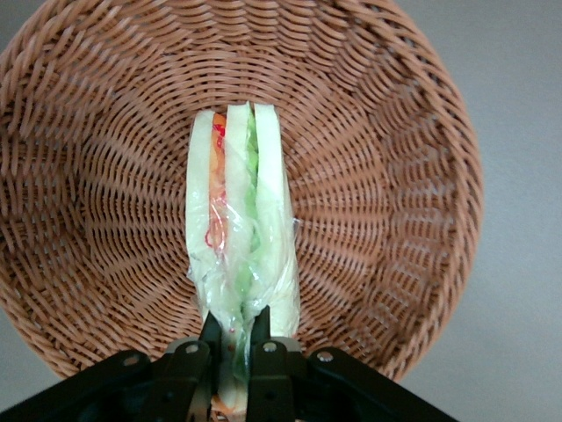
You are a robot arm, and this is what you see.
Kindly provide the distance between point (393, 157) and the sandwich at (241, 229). about 0.125 metres
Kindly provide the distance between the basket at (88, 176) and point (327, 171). about 0.162 metres
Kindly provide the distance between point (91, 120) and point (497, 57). about 0.276 metres
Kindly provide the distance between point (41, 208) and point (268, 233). about 0.161 metres
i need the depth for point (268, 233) about 0.155 metres
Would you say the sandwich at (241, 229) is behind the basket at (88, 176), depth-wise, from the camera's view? no
